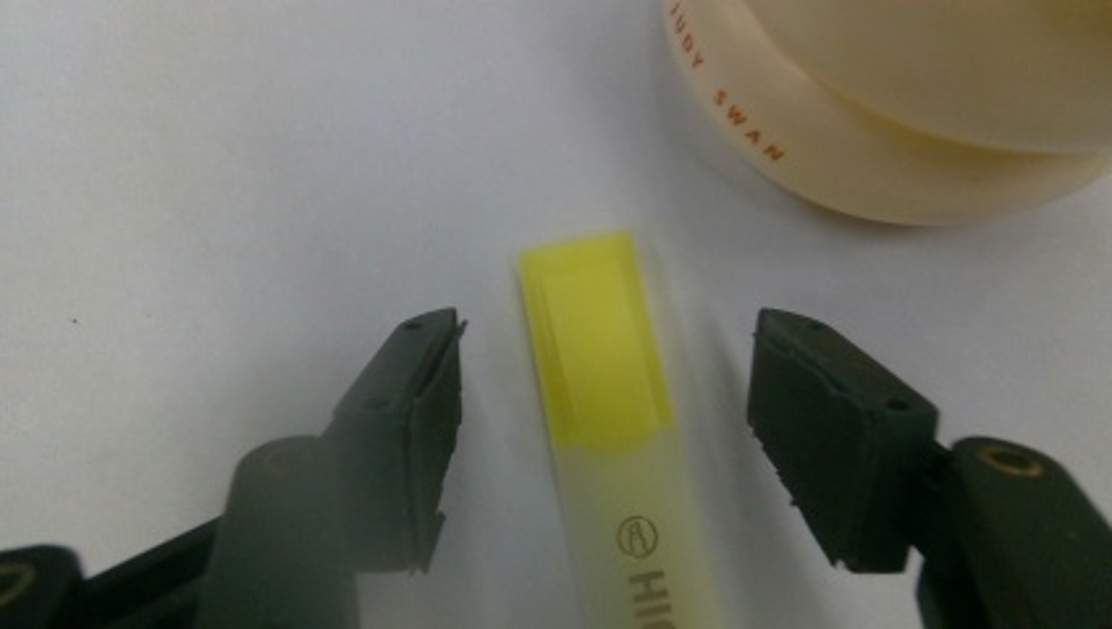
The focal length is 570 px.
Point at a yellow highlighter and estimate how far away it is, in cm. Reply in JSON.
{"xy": [630, 520], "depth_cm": 10.3}
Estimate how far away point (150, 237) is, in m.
0.13
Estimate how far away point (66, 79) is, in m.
0.14
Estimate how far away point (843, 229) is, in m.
0.12
